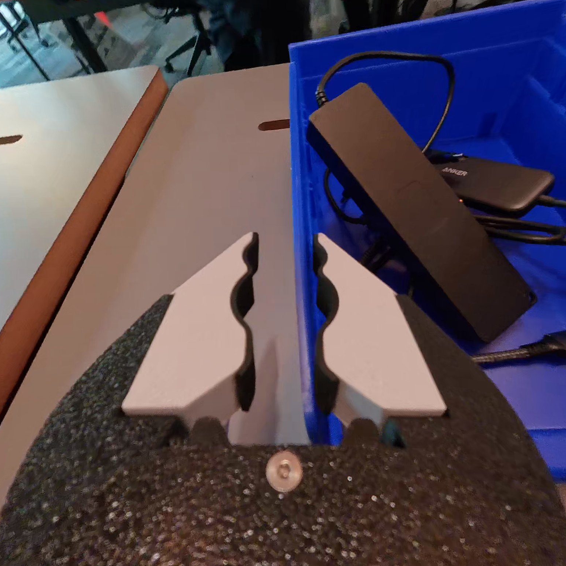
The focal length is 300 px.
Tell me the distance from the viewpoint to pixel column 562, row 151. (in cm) 21.8cm
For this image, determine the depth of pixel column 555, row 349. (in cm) 17.3cm
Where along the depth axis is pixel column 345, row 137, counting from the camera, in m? 0.178m
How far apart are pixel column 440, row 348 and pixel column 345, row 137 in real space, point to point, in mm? 146mm
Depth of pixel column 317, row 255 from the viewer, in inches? 5.0in
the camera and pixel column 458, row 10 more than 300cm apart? No
